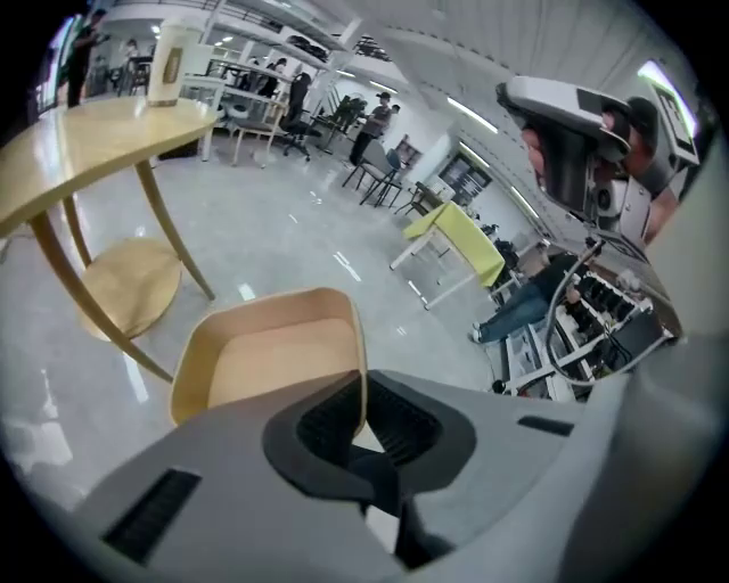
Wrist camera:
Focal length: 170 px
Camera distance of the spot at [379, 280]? 1.43 m
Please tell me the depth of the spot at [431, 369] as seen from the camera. 1.17 m
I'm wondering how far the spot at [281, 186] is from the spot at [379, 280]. 1.33 m
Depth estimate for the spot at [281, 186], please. 1.45 m
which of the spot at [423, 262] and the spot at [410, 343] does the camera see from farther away the spot at [423, 262]
